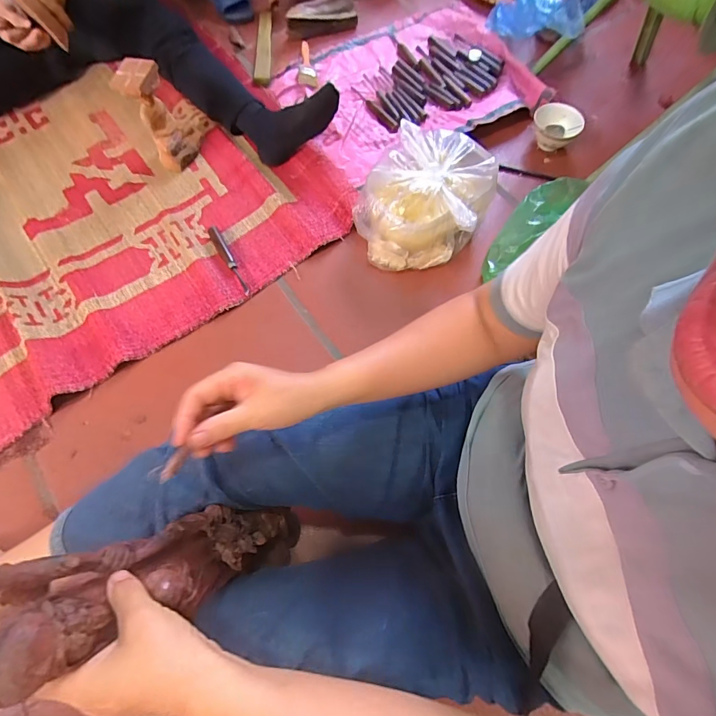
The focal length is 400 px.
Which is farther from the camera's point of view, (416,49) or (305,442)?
(416,49)

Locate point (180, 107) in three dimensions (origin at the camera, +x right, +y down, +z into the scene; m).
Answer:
(-0.421, -0.595, 0.948)

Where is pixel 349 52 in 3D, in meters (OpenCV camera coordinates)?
(-0.023, -0.788, 1.030)

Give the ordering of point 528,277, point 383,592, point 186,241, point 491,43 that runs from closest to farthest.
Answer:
1. point 528,277
2. point 383,592
3. point 186,241
4. point 491,43

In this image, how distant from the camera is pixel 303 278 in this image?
2.564 feet

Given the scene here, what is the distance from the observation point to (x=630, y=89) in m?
0.944

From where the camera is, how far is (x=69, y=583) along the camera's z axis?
301 mm

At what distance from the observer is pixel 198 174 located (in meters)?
0.889

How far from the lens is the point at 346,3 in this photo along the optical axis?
1.043 m

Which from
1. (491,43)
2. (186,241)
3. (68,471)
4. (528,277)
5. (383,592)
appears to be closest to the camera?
(528,277)

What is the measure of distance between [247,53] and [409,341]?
1.075 meters

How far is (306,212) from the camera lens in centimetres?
83.5

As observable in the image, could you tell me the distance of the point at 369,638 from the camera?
393 millimetres

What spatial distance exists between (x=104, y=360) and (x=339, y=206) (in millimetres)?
534

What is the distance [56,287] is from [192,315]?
28.3 centimetres

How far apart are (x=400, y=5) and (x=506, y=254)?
0.890 metres

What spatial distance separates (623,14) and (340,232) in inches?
39.38

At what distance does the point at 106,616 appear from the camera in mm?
280

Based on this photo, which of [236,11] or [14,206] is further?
[236,11]

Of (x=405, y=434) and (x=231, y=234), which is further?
(x=231, y=234)

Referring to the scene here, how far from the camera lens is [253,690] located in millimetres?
256

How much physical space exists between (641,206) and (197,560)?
0.454 meters

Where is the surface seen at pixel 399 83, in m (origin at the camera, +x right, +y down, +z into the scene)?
(0.102, -0.671, 0.977)
